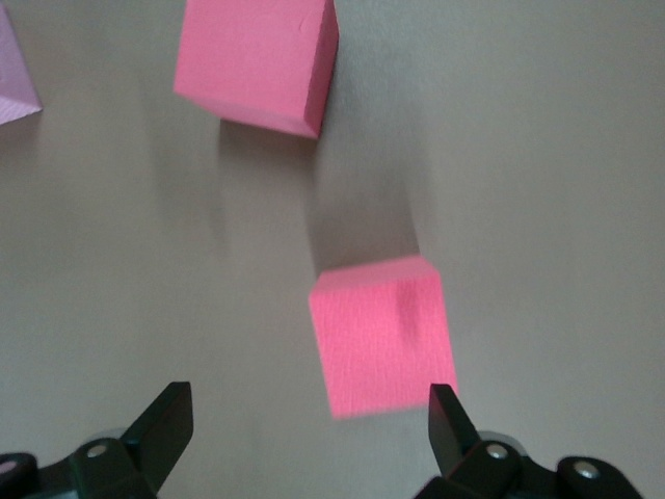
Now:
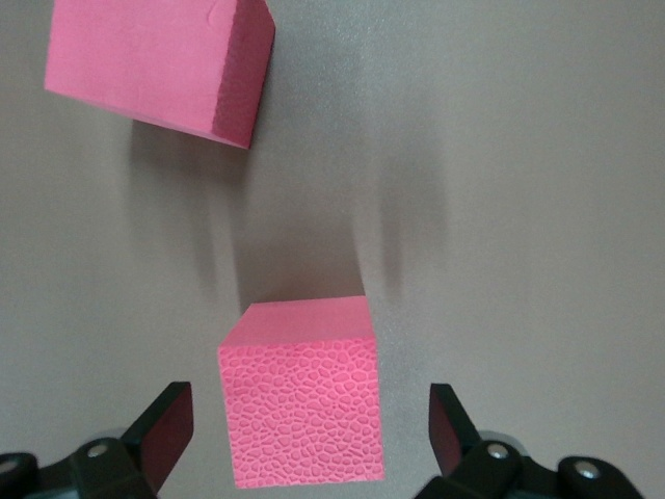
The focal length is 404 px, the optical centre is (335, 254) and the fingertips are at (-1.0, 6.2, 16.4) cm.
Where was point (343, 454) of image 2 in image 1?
[421, 380]
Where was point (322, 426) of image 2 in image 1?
[401, 356]
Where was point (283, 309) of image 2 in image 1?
[352, 272]
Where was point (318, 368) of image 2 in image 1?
[393, 308]
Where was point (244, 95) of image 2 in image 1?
[320, 90]
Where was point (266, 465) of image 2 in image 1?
[357, 392]
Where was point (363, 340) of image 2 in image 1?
[429, 280]
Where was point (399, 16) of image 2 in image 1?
[444, 18]
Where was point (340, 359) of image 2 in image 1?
[410, 298]
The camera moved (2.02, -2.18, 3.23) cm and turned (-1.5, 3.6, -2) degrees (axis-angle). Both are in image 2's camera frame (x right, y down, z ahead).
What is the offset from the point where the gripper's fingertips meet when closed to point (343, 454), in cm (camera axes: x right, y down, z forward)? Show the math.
In image 1: (421, 380)
Lens distortion: small
With the camera's turn undone = (421, 380) rotated by (1.5, -3.6, 2) degrees = (390, 370)
Parallax in y = 370 - 454 = -84 px
Pixels from centre = 370 - 254 = 116 px
Depth = (focal length · move down - pixels from centre · move ahead) / parallax = (404 · (-2.18) - 116 · 3.23) / (-84) = (-880.72 - 374.68) / (-84) = -1255.4 / (-84) = 14.9 cm
Right of the camera = (x - centre x) · depth / focal length = (343 - 335) · 14.9 / 404 = 0.3 cm
Down from the camera = (y - centre y) · depth / focal length = (454 - 254) · 14.9 / 404 = 7.4 cm
Offset = (right, down, depth) - fingertips = (0.3, 7.4, 14.9) - (-1.0, 6.2, 16.4) = (1.3, 1.2, -1.5) cm
Would closing now pinch that exact spot? maybe
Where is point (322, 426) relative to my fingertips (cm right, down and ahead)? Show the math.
In image 1: (401, 356)
Lens distortion: small
With the camera's turn undone = (401, 356) rotated by (1.5, -3.6, 2) degrees = (371, 346)
Parallax in y = 346 - 426 = -80 px
Pixels from centre = 346 - 254 = 92 px
Depth = (focal length · move down - pixels from centre · move ahead) / parallax = (404 · (-2.18) - 92 · 3.23) / (-80) = (-880.72 - 297.16) / (-80) = -1177.88 / (-80) = 14.7 cm
Right of the camera = (x - centre x) · depth / focal length = (322 - 335) · 14.7 / 404 = -0.5 cm
Down from the camera = (y - centre y) · depth / focal length = (426 - 254) · 14.7 / 404 = 6.3 cm
Offset = (right, down, depth) - fingertips = (-0.5, 6.3, 14.7) - (-1.0, 6.2, 16.4) = (0.5, 0.1, -1.7) cm
Would closing now pinch that exact spot? yes
